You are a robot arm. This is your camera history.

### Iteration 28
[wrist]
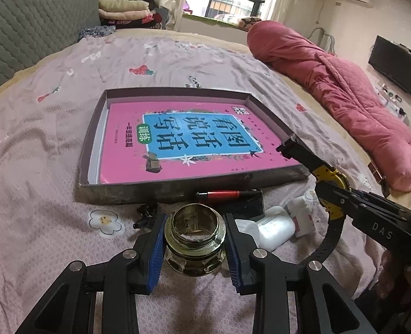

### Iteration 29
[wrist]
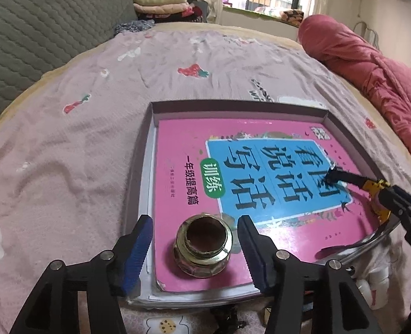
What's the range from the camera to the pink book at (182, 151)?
206 mm, roughly.
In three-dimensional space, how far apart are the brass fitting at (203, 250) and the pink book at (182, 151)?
Just about 122 mm.
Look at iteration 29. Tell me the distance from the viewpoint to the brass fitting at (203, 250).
Maybe 109 mm.
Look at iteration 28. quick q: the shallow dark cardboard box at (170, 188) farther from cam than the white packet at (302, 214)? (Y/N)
N
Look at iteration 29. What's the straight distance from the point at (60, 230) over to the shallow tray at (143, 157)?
~112 mm
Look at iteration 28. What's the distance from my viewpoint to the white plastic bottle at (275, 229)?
Estimated at 182 mm.
